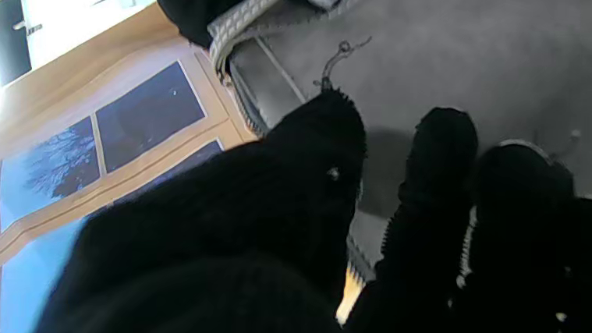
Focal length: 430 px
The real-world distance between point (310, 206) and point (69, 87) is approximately 116.7 cm.
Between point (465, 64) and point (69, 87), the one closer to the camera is point (465, 64).
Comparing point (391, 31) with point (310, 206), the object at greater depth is point (391, 31).
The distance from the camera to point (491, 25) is 16.5 cm.
